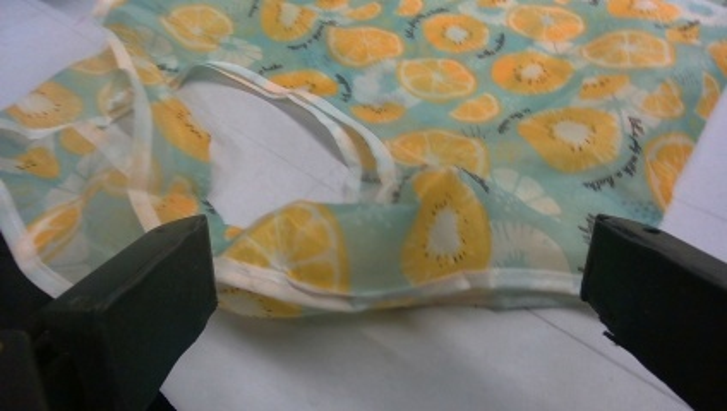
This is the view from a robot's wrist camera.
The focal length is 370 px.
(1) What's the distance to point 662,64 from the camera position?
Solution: Point 662,64 sits about 20.9 centimeters away.
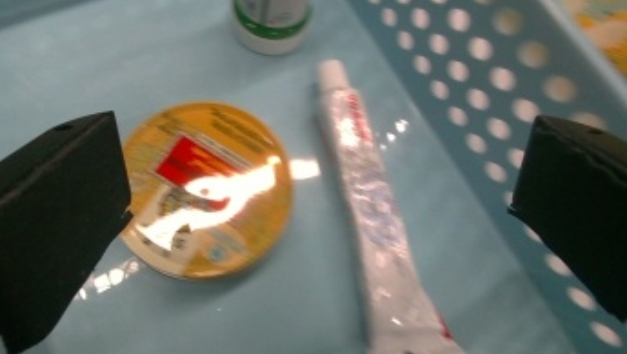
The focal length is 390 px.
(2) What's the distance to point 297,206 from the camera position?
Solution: Point 297,206 sits about 17.6 centimeters away.
